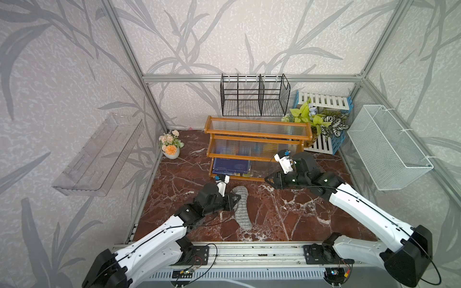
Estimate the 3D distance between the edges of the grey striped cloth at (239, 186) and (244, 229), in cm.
18.2
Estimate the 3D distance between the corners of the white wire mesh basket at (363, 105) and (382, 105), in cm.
9.7
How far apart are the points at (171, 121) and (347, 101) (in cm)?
110.7
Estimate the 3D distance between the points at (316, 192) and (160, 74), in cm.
94.9
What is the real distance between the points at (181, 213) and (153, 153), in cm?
68.1
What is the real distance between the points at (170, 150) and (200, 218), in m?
0.52
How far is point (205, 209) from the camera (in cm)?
60.7
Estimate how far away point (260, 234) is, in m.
0.81
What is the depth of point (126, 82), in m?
0.87
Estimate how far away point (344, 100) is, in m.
0.99
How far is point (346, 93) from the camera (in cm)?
106.4
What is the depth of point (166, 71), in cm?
95.3
